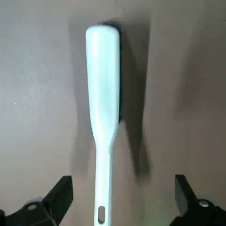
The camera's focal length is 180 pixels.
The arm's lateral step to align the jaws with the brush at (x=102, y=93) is 33 millimetres to the left.
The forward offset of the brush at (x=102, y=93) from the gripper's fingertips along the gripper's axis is 81 millimetres.
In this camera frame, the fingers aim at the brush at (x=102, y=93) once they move up.
